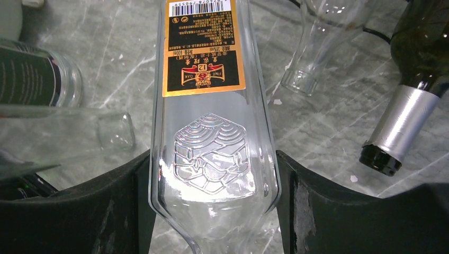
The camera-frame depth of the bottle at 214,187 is 4 inches.
